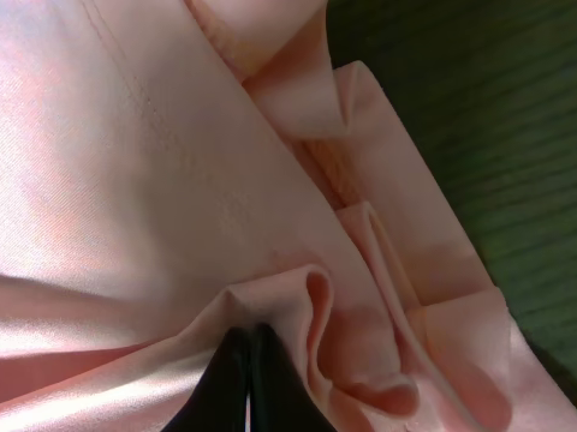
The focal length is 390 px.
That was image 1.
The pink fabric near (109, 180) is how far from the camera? ~90 millimetres.
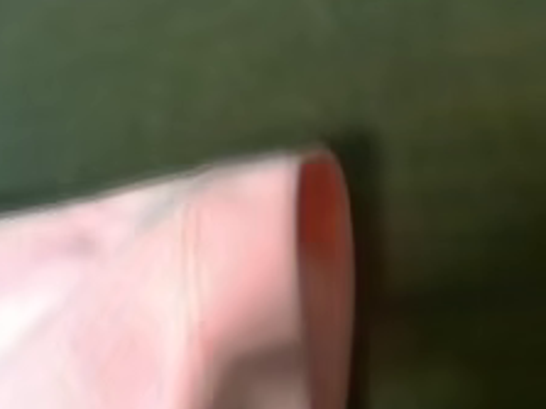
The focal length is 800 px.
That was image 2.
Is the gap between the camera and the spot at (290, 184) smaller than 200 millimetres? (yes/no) Yes.
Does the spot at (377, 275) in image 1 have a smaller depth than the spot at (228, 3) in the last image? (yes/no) Yes.
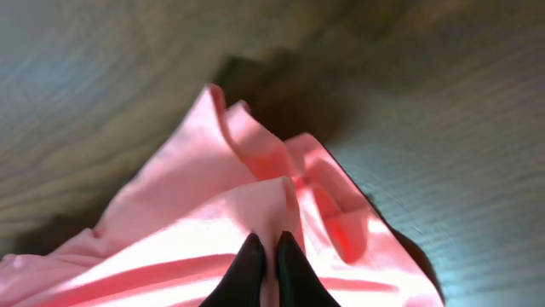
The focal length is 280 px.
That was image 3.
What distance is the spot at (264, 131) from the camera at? ~166 millimetres.
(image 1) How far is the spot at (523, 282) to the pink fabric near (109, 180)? ~98 millimetres.
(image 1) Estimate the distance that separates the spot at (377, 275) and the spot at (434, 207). ~20 millimetres.
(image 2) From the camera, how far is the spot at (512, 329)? ~105 millimetres.
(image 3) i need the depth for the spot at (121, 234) ~220 millimetres.
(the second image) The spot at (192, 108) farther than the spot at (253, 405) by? ~37 millimetres.
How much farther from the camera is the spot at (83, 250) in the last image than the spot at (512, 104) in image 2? 124 millimetres.
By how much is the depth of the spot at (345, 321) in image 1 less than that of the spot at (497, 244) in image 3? 49 millimetres.
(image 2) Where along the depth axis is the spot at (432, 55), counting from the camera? ~123 millimetres.
